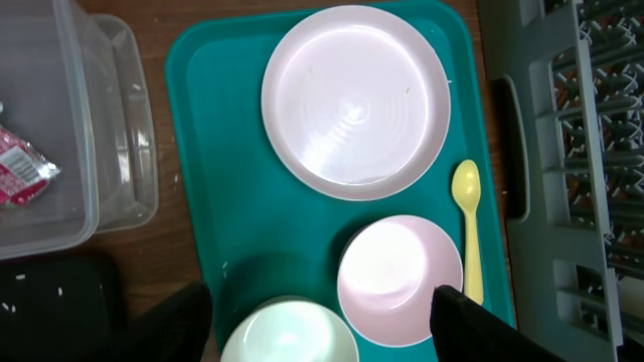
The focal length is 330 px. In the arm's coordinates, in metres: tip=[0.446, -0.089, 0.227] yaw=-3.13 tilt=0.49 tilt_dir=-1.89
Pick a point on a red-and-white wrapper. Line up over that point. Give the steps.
Red-and-white wrapper: pixel (27, 172)
Going straight down, the gripper lands at: (281, 217)
Gap right in the image: about -0.213 m
Gap up in the image: about 0.041 m
Image right, in the arm's axes = (cos(yaw), sin(yaw)) = (cos(-3.13), sin(-3.13)) = (-1.000, -0.012)
Image up, in the arm's axes = (-sin(yaw), cos(yaw)) = (0.012, -1.000)
Move = gap right * image right + gap up * image up = -0.213 * (-1.000, -0.012) + 0.041 * (0.012, -1.000) = (0.213, -0.038) m
Target = tip + move = (0.446, -0.089) + (0.213, -0.038) = (0.659, -0.127) m
Distance to move = sqrt(0.213^2 + (-0.038)^2) = 0.216 m
Lined up to begin with (within 0.02 m)? 0.216 >= 0.02, so no
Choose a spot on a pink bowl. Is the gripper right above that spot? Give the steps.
Pink bowl: pixel (400, 257)
Going straight down, the gripper lands at: (281, 217)
Gap right in the image: about 0.118 m
Gap up in the image: about -0.039 m
Image right, in the arm's axes = (cos(yaw), sin(yaw)) = (cos(-3.13), sin(-3.13)) = (-1.000, -0.012)
Image up, in the arm's axes = (-sin(yaw), cos(yaw)) = (0.012, -1.000)
Move = gap right * image right + gap up * image up = 0.118 * (-1.000, -0.012) + (-0.039) * (0.012, -1.000) = (-0.118, 0.038) m
Target = tip + move = (0.446, -0.089) + (-0.118, 0.038) = (0.328, -0.051) m
Distance to move = sqrt((-0.118)^2 + 0.038^2) = 0.124 m
Lined up (within 0.02 m)? 0.124 >= 0.02, so no
